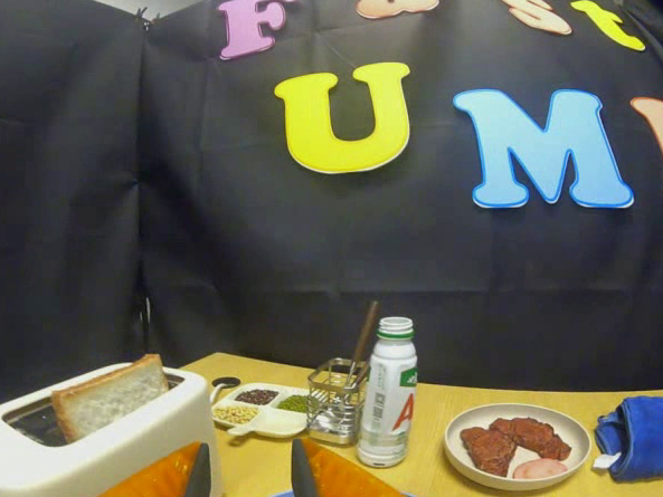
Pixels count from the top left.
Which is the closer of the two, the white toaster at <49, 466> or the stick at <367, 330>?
The white toaster is closer.
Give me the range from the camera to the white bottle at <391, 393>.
Its depth is about 359 mm.
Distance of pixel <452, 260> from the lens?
It's roughly 677 mm from the lens.
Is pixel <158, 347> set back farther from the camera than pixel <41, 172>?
Yep
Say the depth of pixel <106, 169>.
Pixel <106, 169> sits about 872 mm away.
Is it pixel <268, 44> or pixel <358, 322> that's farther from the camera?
Pixel <268, 44> is more distant.
